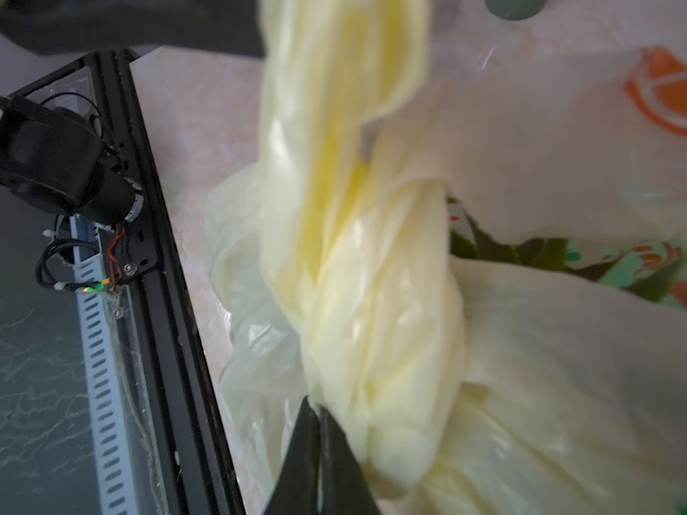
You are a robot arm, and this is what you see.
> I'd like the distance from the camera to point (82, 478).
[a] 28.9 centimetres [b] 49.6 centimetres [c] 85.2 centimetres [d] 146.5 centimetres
a
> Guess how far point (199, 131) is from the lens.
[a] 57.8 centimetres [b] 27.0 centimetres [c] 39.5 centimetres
c
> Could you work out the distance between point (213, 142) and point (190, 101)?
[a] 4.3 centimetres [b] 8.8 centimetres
b
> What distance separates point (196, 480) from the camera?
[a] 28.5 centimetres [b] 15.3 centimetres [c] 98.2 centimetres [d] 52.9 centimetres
a
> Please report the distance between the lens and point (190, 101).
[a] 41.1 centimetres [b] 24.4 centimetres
a
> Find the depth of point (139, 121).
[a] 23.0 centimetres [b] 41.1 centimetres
b
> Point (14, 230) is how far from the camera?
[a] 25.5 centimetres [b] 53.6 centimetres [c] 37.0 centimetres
c
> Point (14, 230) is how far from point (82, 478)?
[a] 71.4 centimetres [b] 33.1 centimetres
b
